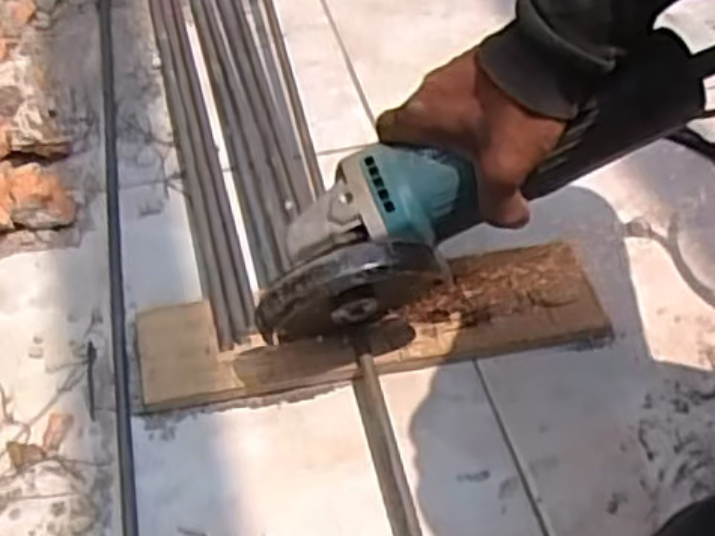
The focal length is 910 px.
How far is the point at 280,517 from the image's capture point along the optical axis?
0.505 metres

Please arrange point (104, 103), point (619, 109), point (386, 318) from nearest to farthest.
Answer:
point (619, 109)
point (386, 318)
point (104, 103)

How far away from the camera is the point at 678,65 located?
0.511m

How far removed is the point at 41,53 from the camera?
0.742 meters

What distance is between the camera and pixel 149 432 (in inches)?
20.90

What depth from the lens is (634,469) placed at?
53.1 centimetres

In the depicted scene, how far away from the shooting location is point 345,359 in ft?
1.819

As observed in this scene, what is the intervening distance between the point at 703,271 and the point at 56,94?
0.502 meters

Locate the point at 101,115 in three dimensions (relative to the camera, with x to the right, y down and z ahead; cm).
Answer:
(-20.1, -12.0, 70.3)

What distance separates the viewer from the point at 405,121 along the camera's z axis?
1.675 ft

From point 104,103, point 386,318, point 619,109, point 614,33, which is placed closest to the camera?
point 614,33

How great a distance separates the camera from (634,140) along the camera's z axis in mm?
510

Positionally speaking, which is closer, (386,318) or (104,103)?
(386,318)

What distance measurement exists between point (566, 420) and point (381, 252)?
0.162 meters

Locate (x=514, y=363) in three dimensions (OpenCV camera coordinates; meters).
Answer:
(0.096, 0.059, 0.571)

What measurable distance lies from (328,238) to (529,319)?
14.4cm

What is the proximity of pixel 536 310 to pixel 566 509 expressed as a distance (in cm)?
12.4

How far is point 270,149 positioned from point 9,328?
22.8 centimetres

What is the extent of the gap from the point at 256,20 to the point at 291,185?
21.1cm

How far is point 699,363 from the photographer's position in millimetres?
577

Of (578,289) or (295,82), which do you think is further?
(295,82)

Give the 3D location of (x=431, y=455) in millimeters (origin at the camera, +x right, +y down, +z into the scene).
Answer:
(42, 108, 530)
